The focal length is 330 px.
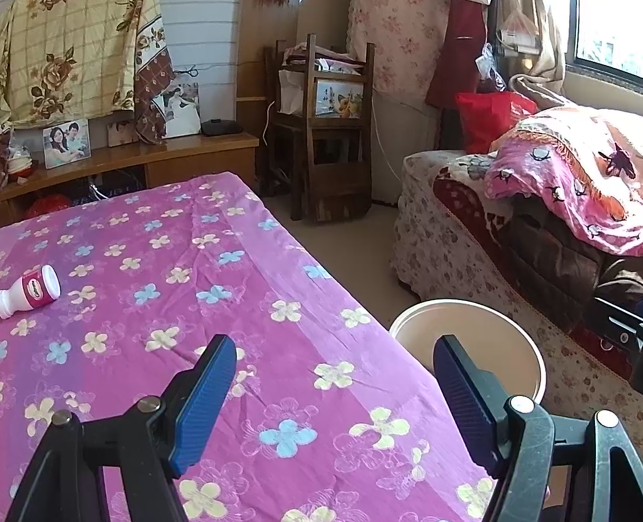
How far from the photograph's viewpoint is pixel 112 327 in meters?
0.319

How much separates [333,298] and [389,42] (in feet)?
5.196

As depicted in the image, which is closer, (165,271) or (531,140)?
(165,271)

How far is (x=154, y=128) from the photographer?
1.299 m

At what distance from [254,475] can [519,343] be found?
1.542ft

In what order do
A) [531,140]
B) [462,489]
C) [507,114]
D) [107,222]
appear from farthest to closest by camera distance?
[507,114] > [531,140] > [107,222] > [462,489]

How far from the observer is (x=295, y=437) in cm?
23.7

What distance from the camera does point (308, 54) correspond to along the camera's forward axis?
1.203 m

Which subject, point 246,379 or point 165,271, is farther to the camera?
point 165,271

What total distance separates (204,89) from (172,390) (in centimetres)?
176.8

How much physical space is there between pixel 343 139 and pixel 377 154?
20.5 cm

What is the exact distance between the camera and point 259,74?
1.564m

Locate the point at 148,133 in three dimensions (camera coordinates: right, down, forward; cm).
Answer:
(-82.1, -59.3, 128.4)

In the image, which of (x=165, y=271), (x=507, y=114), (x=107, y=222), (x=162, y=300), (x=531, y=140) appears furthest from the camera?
(x=507, y=114)

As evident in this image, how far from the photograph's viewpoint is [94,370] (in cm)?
26.3

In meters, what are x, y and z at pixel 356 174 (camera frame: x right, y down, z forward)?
(0.171, -0.426, 1.547)

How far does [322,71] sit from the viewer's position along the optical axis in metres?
1.284

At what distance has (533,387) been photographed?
38.9 cm

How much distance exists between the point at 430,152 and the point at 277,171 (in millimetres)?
998

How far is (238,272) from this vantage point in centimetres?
43.5

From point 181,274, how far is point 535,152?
0.761 metres

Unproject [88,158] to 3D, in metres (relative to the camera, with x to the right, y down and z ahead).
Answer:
(-1.098, -0.470, 1.176)

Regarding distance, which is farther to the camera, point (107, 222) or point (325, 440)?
point (107, 222)
